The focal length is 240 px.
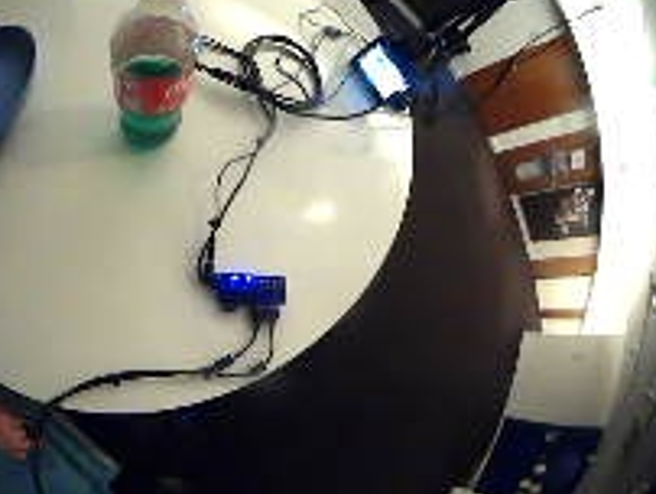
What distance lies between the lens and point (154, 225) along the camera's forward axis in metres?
0.229

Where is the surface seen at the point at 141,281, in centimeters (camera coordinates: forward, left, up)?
(21.7, 19.9, -4.1)

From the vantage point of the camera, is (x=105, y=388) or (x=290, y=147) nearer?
(x=105, y=388)

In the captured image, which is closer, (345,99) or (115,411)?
(115,411)

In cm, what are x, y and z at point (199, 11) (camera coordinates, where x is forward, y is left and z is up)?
(25.3, 19.8, 38.9)

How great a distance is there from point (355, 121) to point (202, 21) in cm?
32.5

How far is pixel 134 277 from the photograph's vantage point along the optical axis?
21.3 centimetres

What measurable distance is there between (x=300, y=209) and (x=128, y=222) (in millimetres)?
223

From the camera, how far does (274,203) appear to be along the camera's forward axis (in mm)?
322

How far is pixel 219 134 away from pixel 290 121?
117 millimetres

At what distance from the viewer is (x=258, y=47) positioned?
31.1cm

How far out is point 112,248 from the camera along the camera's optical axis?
0.657 ft

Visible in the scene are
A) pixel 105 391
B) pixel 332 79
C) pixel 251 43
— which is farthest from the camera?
pixel 332 79

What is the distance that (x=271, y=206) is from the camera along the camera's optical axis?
319 mm

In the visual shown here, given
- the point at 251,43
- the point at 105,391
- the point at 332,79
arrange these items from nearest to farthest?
the point at 105,391
the point at 251,43
the point at 332,79

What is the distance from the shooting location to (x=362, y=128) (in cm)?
43.2

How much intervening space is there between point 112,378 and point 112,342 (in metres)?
0.040

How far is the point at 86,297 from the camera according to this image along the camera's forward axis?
0.179m

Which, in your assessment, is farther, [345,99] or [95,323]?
[345,99]

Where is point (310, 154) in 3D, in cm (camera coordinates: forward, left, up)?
(36.1, 2.5, 14.3)

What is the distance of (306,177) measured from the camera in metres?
0.355

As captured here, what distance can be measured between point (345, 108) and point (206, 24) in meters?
0.285

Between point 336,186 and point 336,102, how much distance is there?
6.37 inches
